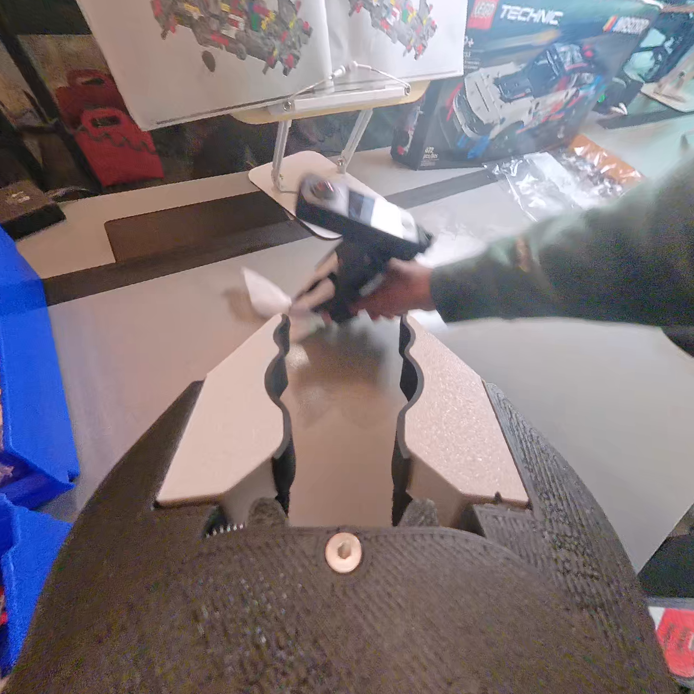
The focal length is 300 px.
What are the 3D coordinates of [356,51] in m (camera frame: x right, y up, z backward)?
(0.011, 0.369, -0.375)

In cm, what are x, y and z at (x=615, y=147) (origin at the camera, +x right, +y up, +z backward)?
(59.6, 44.4, -67.5)

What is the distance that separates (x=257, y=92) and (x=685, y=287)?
1.370 feet

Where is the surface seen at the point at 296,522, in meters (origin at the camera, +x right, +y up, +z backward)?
(-0.048, -0.164, -0.285)

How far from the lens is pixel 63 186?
1.464 m

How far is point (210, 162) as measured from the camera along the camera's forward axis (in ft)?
5.666

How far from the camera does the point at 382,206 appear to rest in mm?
278

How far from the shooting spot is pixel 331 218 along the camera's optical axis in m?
0.255

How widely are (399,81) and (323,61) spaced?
120mm

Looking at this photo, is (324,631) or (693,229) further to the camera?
(693,229)

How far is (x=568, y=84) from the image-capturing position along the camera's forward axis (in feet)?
1.890

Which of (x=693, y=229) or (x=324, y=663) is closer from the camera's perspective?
(x=324, y=663)

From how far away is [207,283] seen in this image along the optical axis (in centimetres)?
40.9

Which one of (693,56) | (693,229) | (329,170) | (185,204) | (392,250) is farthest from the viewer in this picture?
(693,56)

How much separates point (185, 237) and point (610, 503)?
2.088ft

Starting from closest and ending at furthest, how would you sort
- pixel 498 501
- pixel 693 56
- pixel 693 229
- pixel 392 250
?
1. pixel 498 501
2. pixel 693 229
3. pixel 392 250
4. pixel 693 56

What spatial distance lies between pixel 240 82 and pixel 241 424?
1.301 feet

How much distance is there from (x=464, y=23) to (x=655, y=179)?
432mm

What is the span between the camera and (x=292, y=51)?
329 millimetres

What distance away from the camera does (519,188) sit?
2.072 ft

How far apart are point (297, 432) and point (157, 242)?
0.344m

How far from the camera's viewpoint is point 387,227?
10.54 inches
